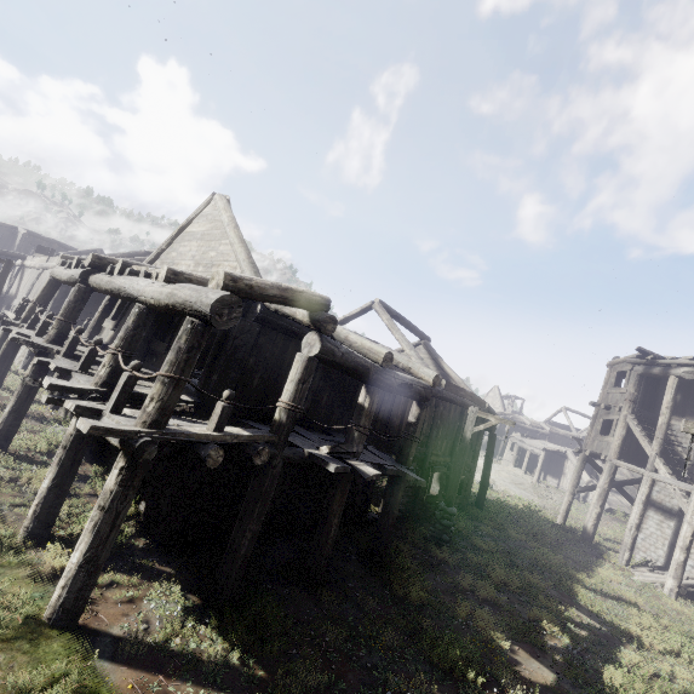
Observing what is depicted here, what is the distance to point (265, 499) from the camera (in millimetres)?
7002

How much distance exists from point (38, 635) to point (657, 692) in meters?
10.9

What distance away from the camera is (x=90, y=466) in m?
10.7

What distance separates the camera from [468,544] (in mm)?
14276

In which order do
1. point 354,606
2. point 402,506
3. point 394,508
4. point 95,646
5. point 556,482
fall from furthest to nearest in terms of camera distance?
point 556,482 > point 402,506 > point 394,508 > point 354,606 > point 95,646

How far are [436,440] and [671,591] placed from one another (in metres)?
10.8

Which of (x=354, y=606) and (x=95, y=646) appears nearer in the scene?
(x=95, y=646)

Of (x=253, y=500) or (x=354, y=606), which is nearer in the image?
(x=253, y=500)

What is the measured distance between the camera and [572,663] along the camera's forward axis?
862 cm

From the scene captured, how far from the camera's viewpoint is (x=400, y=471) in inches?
384

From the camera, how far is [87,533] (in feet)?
17.4

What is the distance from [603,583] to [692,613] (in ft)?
9.85

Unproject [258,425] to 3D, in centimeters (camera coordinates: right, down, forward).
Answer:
(-191, 169, 834)

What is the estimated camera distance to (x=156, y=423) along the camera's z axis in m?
5.66

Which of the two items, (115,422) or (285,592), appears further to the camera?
(285,592)

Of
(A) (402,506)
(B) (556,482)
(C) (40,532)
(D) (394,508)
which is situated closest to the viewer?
(C) (40,532)

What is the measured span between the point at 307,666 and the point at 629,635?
10163mm

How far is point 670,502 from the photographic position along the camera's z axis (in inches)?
750

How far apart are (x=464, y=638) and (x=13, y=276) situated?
3145cm

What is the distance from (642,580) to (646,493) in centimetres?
372

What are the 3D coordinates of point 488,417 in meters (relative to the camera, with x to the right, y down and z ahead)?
(4.92, 2.45, 13.59)

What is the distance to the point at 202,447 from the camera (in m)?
6.06

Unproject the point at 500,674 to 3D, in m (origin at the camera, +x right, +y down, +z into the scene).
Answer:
(2.78, 5.94, 7.18)
